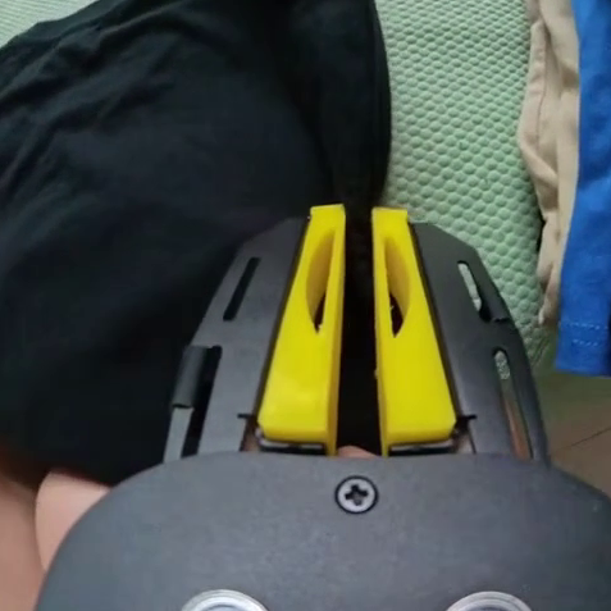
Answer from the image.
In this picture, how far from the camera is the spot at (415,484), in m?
0.056

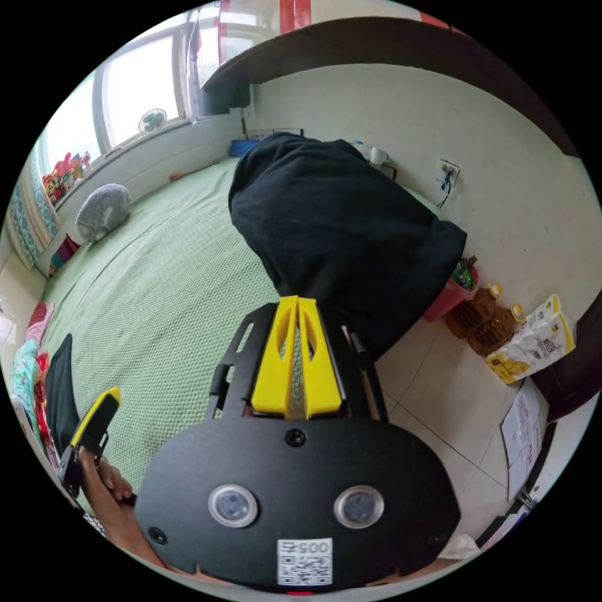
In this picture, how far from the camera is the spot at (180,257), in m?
0.339

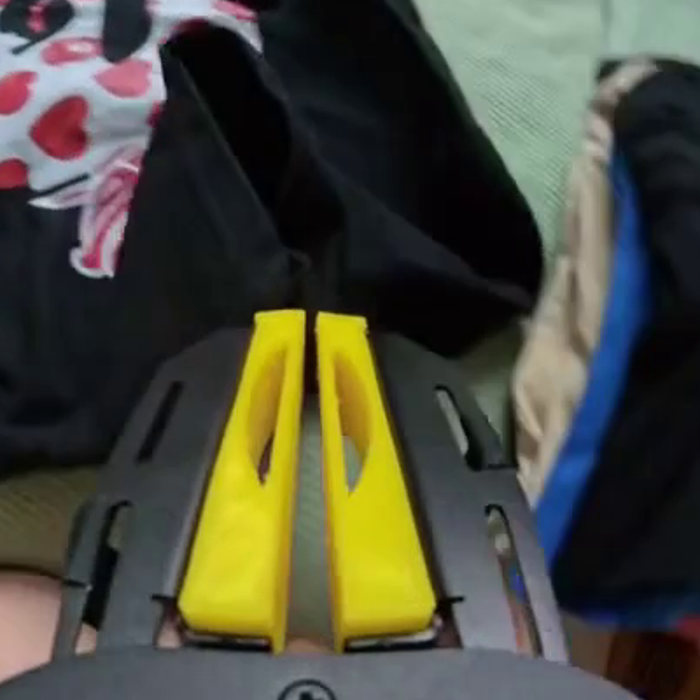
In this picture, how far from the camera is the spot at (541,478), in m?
0.209

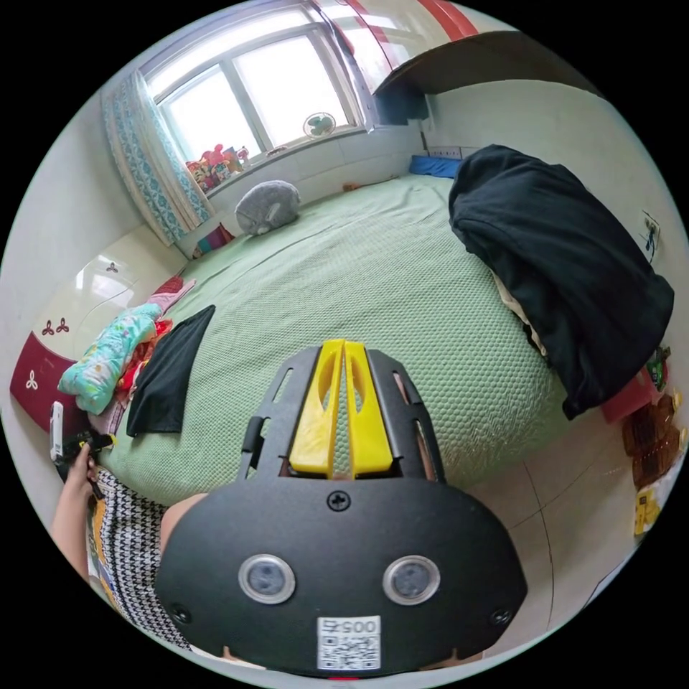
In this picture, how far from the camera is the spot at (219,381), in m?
0.318

